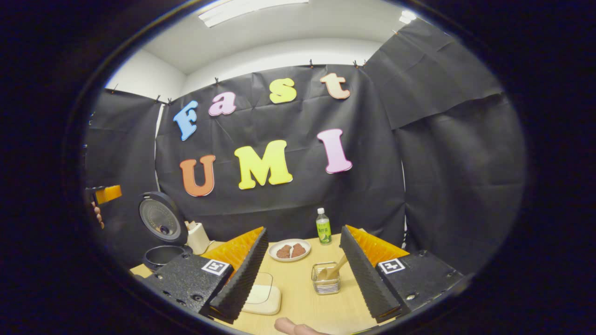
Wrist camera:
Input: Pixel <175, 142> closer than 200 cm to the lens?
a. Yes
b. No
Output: a
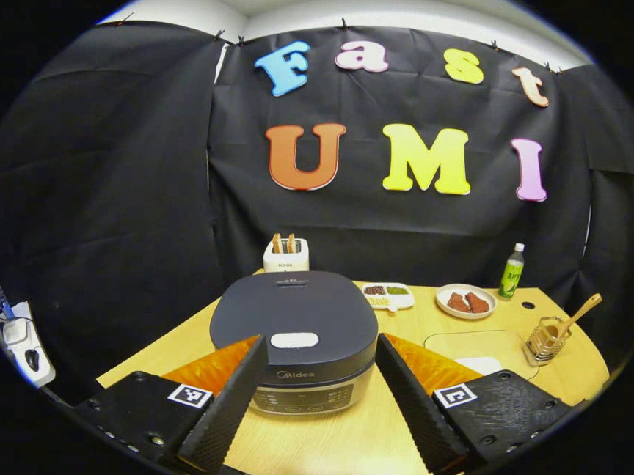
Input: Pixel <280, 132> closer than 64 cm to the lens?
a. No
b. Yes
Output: a
